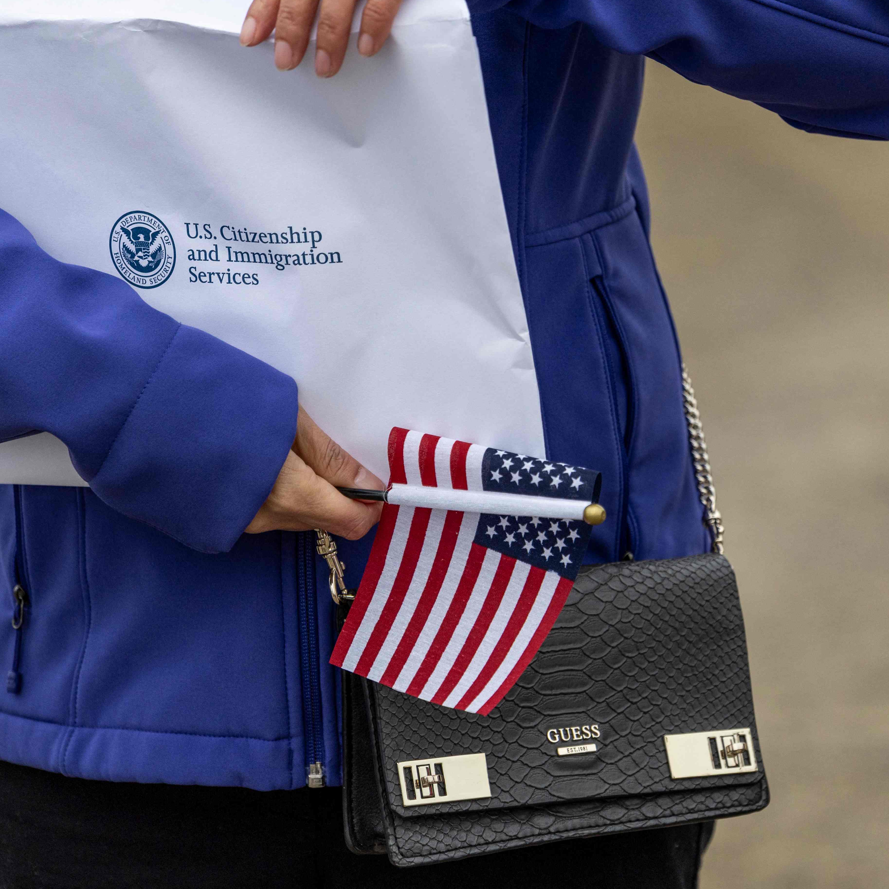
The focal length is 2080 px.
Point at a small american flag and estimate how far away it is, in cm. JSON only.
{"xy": [463, 577], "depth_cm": 102.5}
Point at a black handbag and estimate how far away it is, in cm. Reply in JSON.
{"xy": [572, 721], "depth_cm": 108.1}
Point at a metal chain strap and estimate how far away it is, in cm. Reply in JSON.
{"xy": [701, 463], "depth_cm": 120.9}
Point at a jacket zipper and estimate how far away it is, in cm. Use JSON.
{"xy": [629, 399], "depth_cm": 111.6}
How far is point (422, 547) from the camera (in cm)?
102.1
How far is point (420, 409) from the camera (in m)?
0.993
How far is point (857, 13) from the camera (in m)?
1.024
